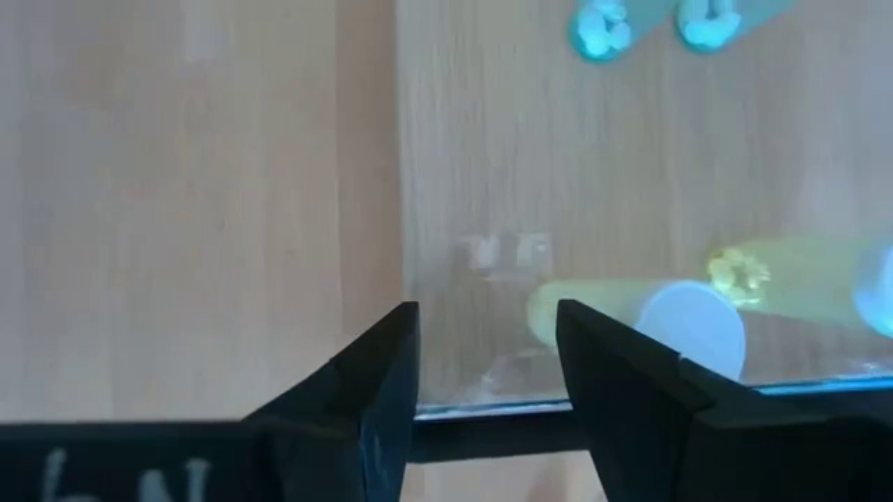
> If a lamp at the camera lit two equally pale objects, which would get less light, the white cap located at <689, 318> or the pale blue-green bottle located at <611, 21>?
the pale blue-green bottle
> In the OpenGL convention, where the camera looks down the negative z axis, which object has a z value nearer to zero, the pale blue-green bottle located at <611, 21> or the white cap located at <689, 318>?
the white cap
